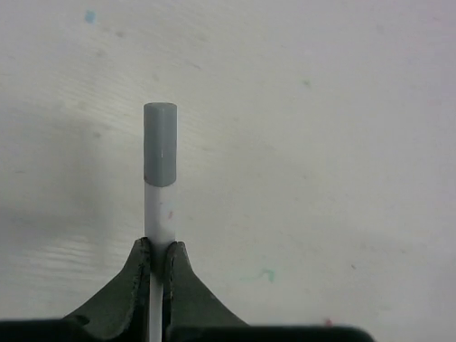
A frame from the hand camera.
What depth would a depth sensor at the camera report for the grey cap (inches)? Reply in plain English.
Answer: The grey cap is at a depth of 4.9in.
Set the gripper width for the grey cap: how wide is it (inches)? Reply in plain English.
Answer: The grey cap is roughly 0.5in across.
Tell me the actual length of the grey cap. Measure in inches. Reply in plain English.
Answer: In real life, the grey cap is about 1.2in long.
